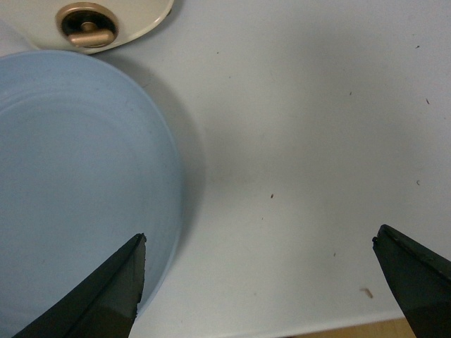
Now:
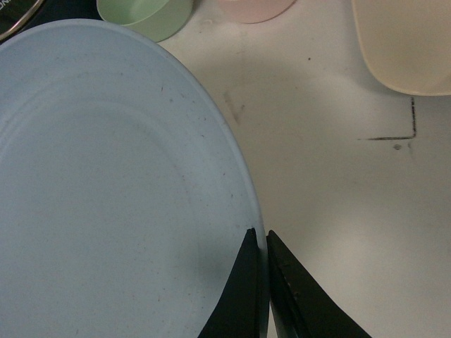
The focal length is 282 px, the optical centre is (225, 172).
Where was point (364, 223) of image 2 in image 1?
[42, 183]
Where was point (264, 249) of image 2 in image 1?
on the gripper
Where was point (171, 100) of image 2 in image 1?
moved
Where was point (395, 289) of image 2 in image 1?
[67, 232]
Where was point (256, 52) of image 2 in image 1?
out of view
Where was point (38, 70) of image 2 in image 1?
out of view
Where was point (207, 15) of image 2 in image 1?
out of view
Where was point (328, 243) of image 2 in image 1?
[13, 209]
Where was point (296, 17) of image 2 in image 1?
out of view
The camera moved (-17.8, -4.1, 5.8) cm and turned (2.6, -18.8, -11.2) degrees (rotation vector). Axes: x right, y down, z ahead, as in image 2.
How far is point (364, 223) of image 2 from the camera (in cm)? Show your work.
Same point in image 1: (42, 183)
Lens distortion: small
Corrected for the turn = (42, 183) rotated by (-2.6, 18.8, 11.2) degrees = (153, 171)
Shift in x = 153 − 364 = -211 px
Pixels from centre = 153 − 225 = -72 px
Depth = (focal length × move right − pixels from centre × move ahead) ÷ shift = (282 × (-17.8) − (-72) × 5.8) ÷ (-211) = (-5019.6 − (-417.6)) ÷ (-211) = -4602 ÷ (-211) = 21.8 cm
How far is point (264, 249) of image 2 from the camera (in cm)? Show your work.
Same point in image 1: it moves with the camera, so can't triangulate
Depth by eye ≈ 8.9 cm
